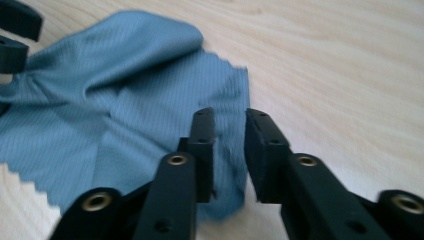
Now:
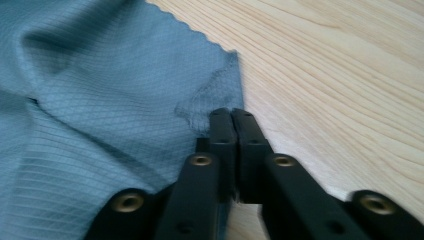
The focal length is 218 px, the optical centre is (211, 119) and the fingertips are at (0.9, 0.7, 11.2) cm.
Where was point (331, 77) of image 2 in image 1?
[321, 78]
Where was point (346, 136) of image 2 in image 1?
[337, 124]
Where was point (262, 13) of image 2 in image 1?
[261, 34]
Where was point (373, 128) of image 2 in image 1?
[361, 117]
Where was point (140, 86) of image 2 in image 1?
[173, 98]
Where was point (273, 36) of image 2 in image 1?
[271, 50]
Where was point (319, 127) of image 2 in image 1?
[313, 119]
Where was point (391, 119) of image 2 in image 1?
[375, 109]
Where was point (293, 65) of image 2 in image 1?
[288, 71]
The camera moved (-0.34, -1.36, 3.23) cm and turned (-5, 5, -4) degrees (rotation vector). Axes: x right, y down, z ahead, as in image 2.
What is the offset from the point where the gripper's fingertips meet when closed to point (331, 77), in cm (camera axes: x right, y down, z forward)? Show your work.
Match in image 1: (321, 78)
Lens distortion: small
Corrected for the turn = (321, 78) rotated by (5, -5, 4) degrees = (303, 67)
Disparity in x = 303 - 331 = -28 px
Pixels from centre = 303 - 211 = 92 px
Depth = (focal length · move right - pixels from centre · move ahead) / disparity = (218 · (-0.34) - 92 · 3.23) / (-28) = (-74.12 - 297.16) / (-28) = -371.28 / (-28) = 13.3 cm
Right of the camera = (x - centre x) · depth / focal length = (331 - 211) · 13.3 / 218 = 7.3 cm
Down from the camera = (y - centre y) · depth / focal length = (77 - 119) · 13.3 / 218 = -2.6 cm
Offset = (right, down, depth) - fingertips = (7.3, -2.6, 13.3) - (0.9, 0.7, 11.2) = (6.4, -3.3, 2.1) cm
Between the fingers? no
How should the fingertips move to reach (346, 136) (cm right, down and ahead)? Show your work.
Match in image 1: (337, 124)
Lens distortion: small
Corrected for the turn = (337, 124) rotated by (5, -5, 4) degrees = (313, 113)
Disparity in x = 313 - 346 = -33 px
Pixels from centre = 313 - 211 = 102 px
Depth = (focal length · move right - pixels from centre · move ahead) / disparity = (218 · (-0.34) - 102 · 3.23) / (-33) = (-74.12 - 329.46) / (-33) = -403.58 / (-33) = 12.2 cm
Right of the camera = (x - centre x) · depth / focal length = (346 - 211) · 12.2 / 218 = 7.6 cm
Down from the camera = (y - centre y) · depth / focal length = (136 - 119) · 12.2 / 218 = 1.0 cm
Offset = (right, down, depth) - fingertips = (7.6, 1.0, 12.2) - (0.9, 0.7, 11.2) = (6.7, 0.3, 1.0) cm
Between the fingers? no
